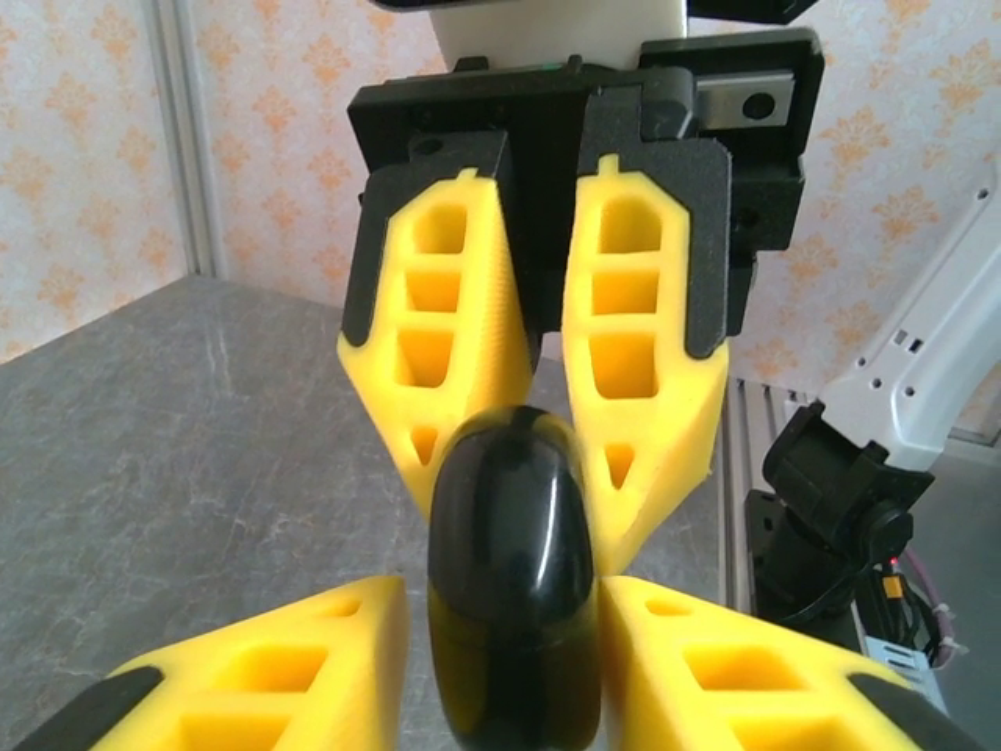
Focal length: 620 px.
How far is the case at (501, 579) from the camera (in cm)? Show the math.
Real span ≈ 2.0 cm
Edge pixels: (430, 582), (595, 576)
Apparent span = sqrt((595 - 430)^2 + (582 - 576)^2) = 165 px
Depth = focal length * real span / apparent span = 620 * 2.0 / 165 = 7.5 cm
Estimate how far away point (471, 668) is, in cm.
7.0
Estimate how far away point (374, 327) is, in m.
0.11
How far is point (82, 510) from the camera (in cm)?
46.1
